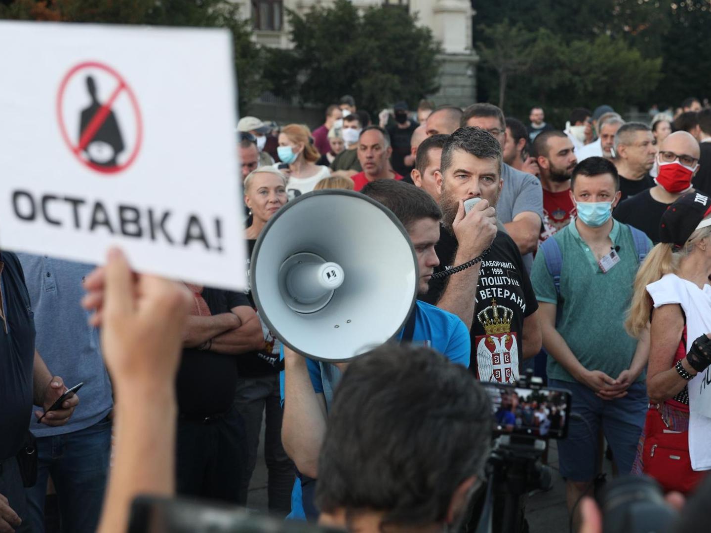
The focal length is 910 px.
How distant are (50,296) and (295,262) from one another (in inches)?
57.2

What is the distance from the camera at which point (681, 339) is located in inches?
147

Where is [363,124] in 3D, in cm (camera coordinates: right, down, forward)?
(11, -211, 1346)

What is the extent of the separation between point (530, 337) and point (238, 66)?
2328 centimetres

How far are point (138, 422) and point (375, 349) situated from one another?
624 mm

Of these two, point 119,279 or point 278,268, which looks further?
point 278,268

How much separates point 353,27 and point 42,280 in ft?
98.9

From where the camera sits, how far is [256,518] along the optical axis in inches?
46.4

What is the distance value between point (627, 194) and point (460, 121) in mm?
1647

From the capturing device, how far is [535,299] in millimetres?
4060

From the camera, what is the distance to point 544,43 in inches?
1496

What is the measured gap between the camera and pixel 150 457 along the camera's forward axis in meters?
1.33

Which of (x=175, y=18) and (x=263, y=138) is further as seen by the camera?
(x=175, y=18)

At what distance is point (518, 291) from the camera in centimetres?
389

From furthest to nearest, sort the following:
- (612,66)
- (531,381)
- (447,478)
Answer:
(612,66) → (531,381) → (447,478)

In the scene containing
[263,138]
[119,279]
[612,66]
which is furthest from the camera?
[612,66]

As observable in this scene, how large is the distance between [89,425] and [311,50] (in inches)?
1191

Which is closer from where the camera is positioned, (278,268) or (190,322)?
(278,268)

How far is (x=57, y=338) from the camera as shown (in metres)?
3.63

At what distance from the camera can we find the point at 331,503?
1.66 metres

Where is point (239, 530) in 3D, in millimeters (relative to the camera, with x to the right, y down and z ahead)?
(-149, 338, 1164)

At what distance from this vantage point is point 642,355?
4621 millimetres

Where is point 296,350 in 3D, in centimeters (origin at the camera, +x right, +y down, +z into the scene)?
(-15, 22, 236)
